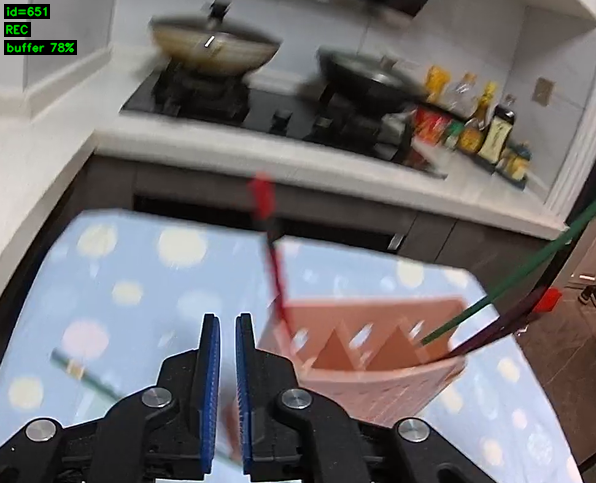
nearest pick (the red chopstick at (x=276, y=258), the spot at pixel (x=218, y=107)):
red chopstick at (x=276, y=258)
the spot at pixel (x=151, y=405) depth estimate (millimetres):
69
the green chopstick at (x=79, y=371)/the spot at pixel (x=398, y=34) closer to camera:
green chopstick at (x=79, y=371)
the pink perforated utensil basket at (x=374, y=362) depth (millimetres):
323
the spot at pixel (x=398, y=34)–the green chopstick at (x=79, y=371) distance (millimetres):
1281
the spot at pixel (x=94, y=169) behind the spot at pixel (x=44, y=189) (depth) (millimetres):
221
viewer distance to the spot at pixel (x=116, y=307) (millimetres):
355
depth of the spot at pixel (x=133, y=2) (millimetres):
891
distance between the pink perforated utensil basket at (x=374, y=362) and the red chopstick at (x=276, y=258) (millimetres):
173
